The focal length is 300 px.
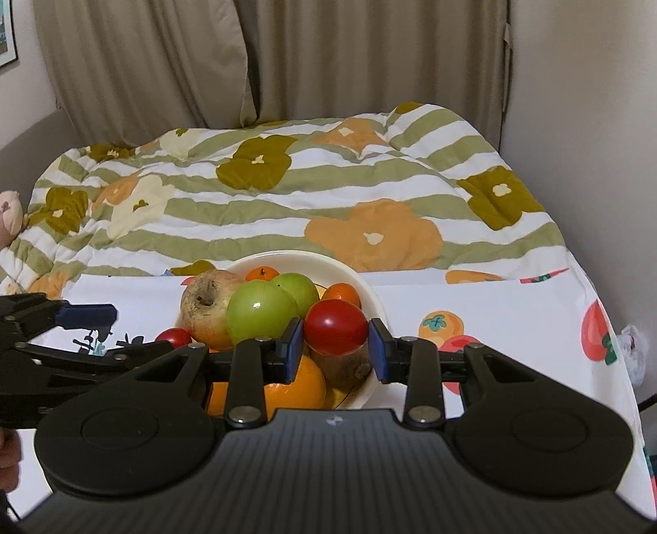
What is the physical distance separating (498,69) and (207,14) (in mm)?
1124

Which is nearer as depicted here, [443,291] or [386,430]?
[386,430]

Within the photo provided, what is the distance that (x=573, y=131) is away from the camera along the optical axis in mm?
662

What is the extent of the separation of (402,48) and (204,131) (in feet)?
2.80

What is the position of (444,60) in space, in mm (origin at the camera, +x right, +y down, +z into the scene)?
(459, -784, 1014)

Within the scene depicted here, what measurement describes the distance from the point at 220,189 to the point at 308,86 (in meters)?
0.61

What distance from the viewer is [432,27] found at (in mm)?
917

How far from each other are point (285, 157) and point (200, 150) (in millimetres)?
429

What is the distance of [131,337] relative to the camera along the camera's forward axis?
288 millimetres

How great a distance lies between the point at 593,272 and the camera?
2.124 ft

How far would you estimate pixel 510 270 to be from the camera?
510 mm

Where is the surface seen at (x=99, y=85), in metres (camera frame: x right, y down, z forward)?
(-1.143, -0.820, 0.996)

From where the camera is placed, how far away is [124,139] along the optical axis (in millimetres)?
1223

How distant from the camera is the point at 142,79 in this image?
100.4 cm

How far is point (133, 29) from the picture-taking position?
82.2 cm

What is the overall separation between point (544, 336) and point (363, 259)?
38.6cm

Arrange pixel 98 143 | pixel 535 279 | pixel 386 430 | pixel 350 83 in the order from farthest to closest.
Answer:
1. pixel 98 143
2. pixel 350 83
3. pixel 535 279
4. pixel 386 430

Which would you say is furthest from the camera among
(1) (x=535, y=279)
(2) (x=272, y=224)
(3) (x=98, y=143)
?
(3) (x=98, y=143)

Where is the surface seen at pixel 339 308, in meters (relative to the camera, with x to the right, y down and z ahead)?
(0.003, 0.025, 0.138)

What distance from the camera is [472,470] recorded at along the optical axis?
3.9cm

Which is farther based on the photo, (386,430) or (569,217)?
(569,217)

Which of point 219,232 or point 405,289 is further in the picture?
point 219,232

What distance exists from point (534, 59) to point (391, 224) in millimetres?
878
